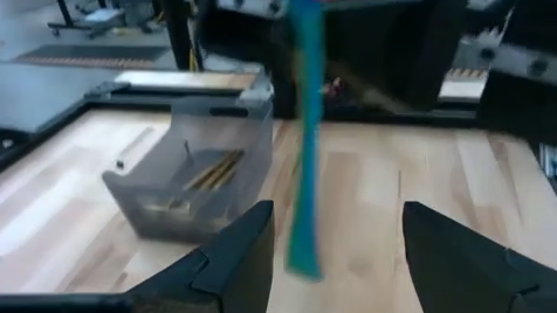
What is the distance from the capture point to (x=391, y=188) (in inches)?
17.88

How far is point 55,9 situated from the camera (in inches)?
195.15

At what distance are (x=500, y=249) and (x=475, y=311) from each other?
14 millimetres

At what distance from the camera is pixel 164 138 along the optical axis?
470 mm

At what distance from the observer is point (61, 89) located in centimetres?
303.8

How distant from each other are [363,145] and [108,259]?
34.7 centimetres

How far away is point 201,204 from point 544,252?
1.099ft

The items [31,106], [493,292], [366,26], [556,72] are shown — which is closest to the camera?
[493,292]

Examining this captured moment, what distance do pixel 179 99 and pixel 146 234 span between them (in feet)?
1.04

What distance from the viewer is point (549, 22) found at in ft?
0.48

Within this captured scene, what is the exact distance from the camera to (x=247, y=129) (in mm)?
516

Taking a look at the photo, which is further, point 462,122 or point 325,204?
point 462,122

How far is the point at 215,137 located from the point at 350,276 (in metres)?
0.27

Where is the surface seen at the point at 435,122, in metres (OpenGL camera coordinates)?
(0.239, 0.052, -0.559)

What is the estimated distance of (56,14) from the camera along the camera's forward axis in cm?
479.9

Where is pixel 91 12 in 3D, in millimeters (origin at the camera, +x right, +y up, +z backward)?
(-2150, 1672, -4484)

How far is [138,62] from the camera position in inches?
134.60

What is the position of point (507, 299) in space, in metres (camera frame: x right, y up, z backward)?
(0.037, -0.023, -0.058)

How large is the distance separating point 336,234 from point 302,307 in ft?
0.31

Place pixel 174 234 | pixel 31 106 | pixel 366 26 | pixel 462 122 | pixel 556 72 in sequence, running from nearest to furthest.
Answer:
pixel 366 26 → pixel 556 72 → pixel 174 234 → pixel 462 122 → pixel 31 106

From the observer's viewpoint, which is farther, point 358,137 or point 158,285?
point 358,137

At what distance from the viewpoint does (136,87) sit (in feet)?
2.42

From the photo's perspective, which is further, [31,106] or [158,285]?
[31,106]
